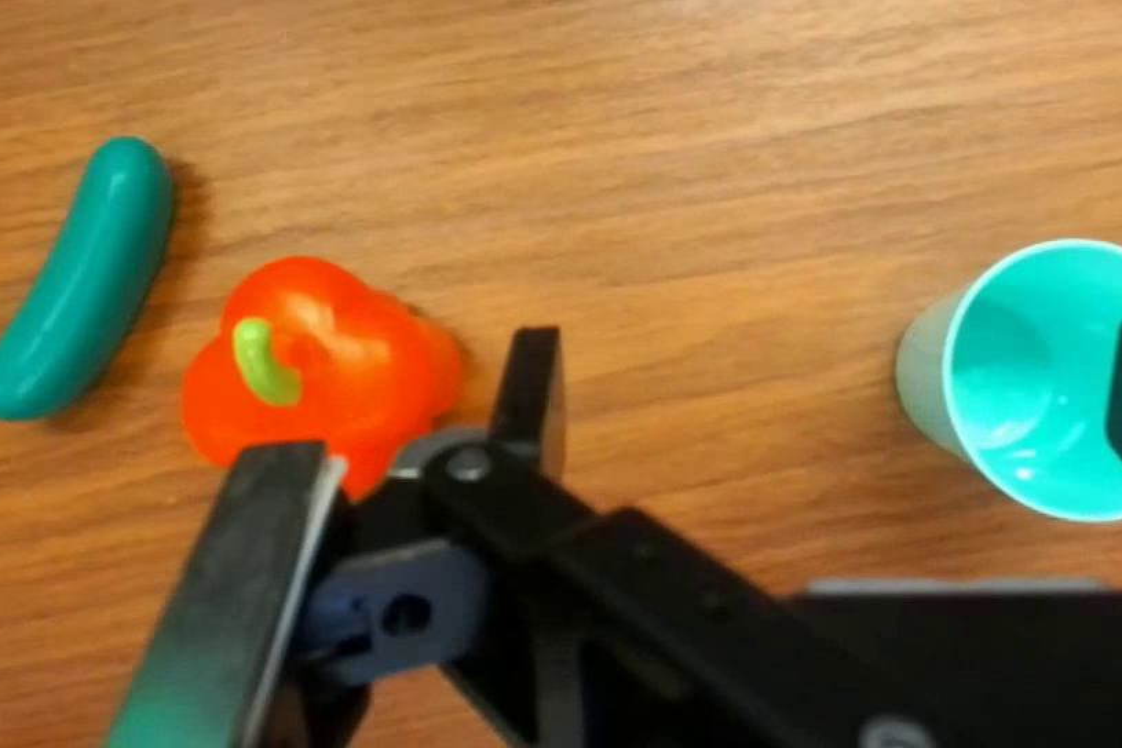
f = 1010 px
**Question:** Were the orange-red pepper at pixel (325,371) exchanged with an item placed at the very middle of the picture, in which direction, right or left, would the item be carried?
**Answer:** Left

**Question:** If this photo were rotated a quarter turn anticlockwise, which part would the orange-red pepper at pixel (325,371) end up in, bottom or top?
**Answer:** Bottom

